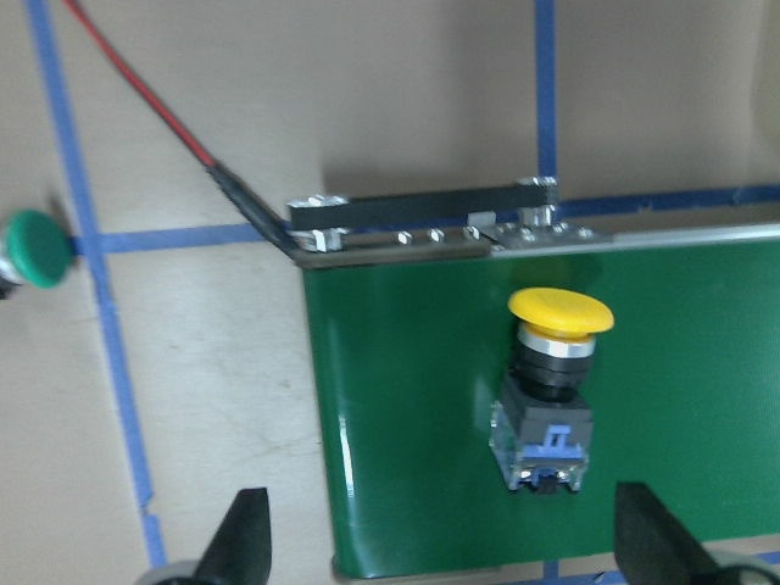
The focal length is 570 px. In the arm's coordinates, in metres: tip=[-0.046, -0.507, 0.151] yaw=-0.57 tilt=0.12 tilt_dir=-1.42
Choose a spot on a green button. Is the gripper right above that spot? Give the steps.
Green button: at (39, 250)
Where the gripper would land: (408, 388)
Gap right in the image ≈ -0.169 m
Gap up in the image ≈ 0.060 m
Image right, in the arm's axes = (cos(yaw), sin(yaw)) = (cos(-0.57), sin(-0.57)) = (0.842, -0.540)
Image up, in the arm's axes = (-sin(yaw), cos(yaw)) = (0.540, 0.842)
Move = gap right · image right + gap up · image up = -0.169 · (0.842, -0.540) + 0.060 · (0.540, 0.842) = (-0.110, 0.142) m
New position = tip + move = (-0.046, -0.507) + (-0.110, 0.142) = (-0.156, -0.365) m
Distance to move = √((-0.110)² + 0.142²) = 0.180 m
Lined up (within 0.02 m)? 0.180 ≥ 0.02, so no
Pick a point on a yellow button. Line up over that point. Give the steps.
Yellow button: at (558, 313)
Where the gripper would land: (408, 388)
Gap right in the image ≈ 0.059 m
Gap up in the image ≈ 0.036 m
Image right, in the arm's axes = (cos(yaw), sin(yaw)) = (cos(-0.57), sin(-0.57)) = (0.842, -0.540)
Image up, in the arm's axes = (-sin(yaw), cos(yaw)) = (0.540, 0.842)
Move = gap right · image right + gap up · image up = 0.059 · (0.842, -0.540) + 0.036 · (0.540, 0.842) = (0.069, -0.002) m
New position = tip + move = (-0.046, -0.507) + (0.069, -0.002) = (0.023, -0.509) m
Distance to move = √(0.069² + (-0.002)²) = 0.069 m
Already lined up (within 0.02 m)? 0.069 ≥ 0.02, so no
